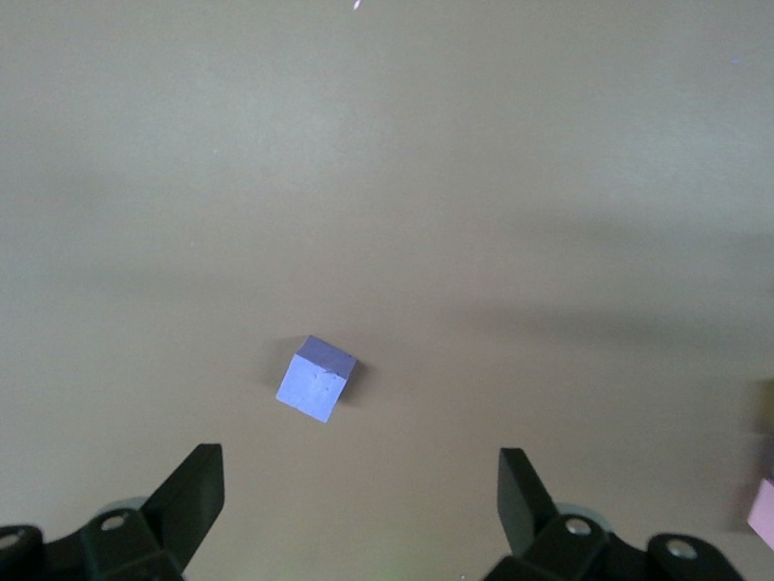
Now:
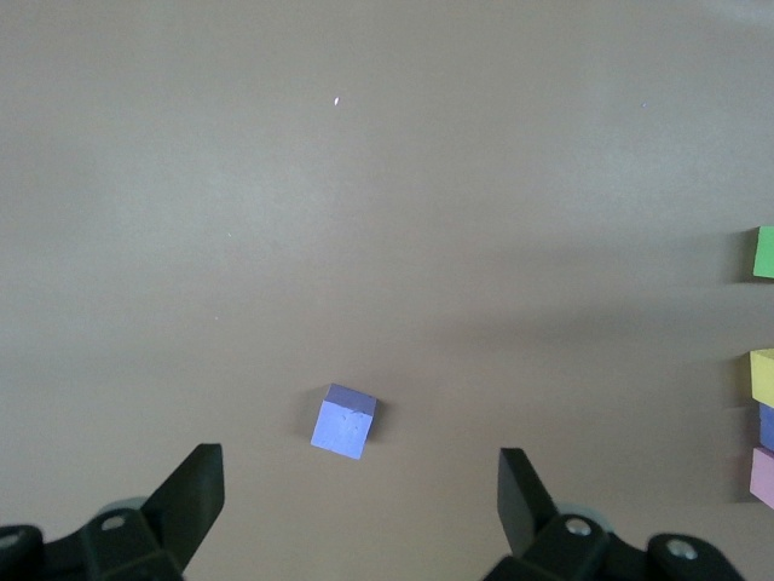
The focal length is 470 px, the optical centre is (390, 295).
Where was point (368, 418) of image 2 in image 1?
[341, 380]
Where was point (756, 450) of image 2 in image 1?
[765, 481]
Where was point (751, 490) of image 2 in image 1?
[749, 521]
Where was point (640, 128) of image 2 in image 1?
[721, 91]
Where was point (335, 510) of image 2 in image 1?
[297, 467]
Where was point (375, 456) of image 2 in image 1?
[345, 421]
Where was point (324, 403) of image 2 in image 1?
[295, 357]
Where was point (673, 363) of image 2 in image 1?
[694, 374]
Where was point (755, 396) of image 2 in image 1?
out of view
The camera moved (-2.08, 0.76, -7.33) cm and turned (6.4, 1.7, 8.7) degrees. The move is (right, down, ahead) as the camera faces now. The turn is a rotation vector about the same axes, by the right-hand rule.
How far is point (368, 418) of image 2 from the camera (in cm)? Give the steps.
In image 1: (341, 380)
Lens distortion: small
Without the rotation = (341, 380) rotated by (-6.4, -1.7, -8.7) degrees = (343, 444)
Disparity in y = 444 − 418 = 26 px
Pixels from centre = 444 − 295 = 149 px
Depth = (focal length × move down − pixels from centre × move ahead) ÷ disparity = (470 × 0.76 − 149 × (-7.33)) ÷ 26 = (357.2 − (-1092.17)) ÷ 26 = 1449.37 ÷ 26 = 55.7 cm
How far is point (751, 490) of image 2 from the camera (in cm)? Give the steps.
In image 1: (749, 521)
Lens distortion: small
Without the rotation = (749, 521) rotated by (-6.4, -1.7, -8.7) degrees = (781, 523)
Disparity in y = 523 − 490 = 33 px
Pixels from centre = 523 − 295 = 228 px
Depth = (focal length × move down − pixels from centre × move ahead) ÷ disparity = (470 × 0.76 − 228 × (-7.33)) ÷ 33 = (357.2 − (-1671.24)) ÷ 33 = 2028.44 ÷ 33 = 61.5 cm
